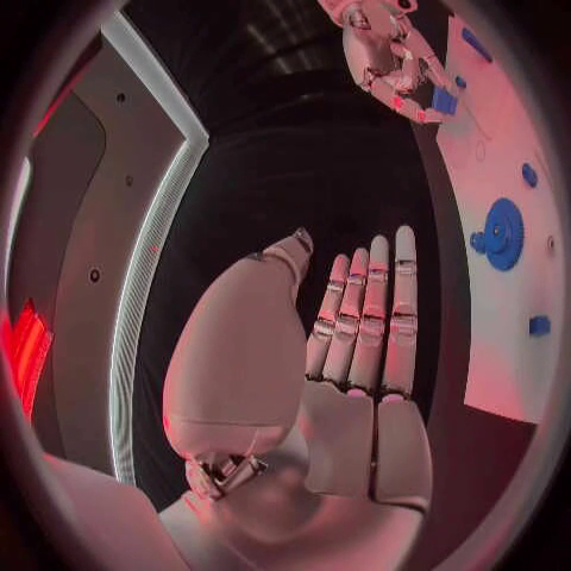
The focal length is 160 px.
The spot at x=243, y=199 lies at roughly 830 mm from the camera.
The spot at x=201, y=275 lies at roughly 809 mm from the camera.
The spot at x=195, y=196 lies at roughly 1074 mm from the camera.
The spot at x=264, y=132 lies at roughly 952 mm from the camera.
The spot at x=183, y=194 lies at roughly 1194 mm from the camera.
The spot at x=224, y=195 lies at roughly 913 mm from the camera.
